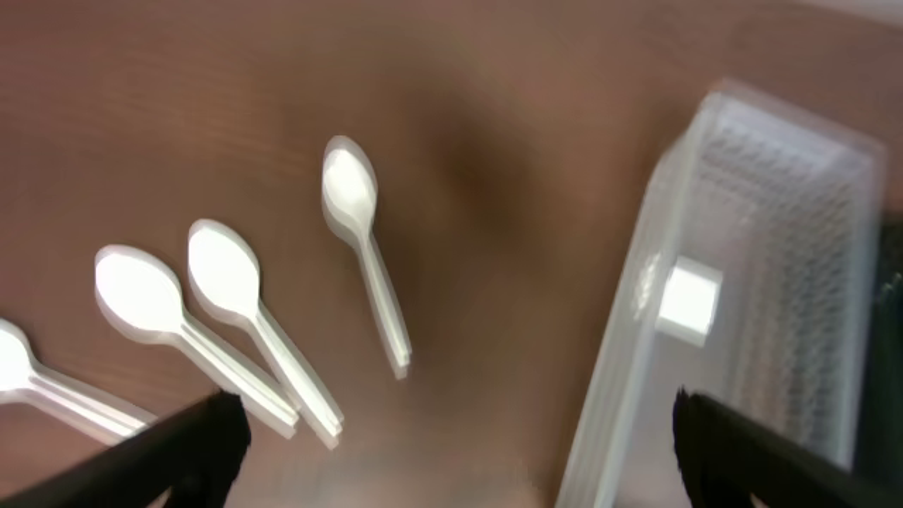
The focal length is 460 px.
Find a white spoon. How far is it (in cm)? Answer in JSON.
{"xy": [223, 268], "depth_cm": 32.1}
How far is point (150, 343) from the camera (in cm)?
30.7
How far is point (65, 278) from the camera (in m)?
0.31
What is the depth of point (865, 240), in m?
0.29
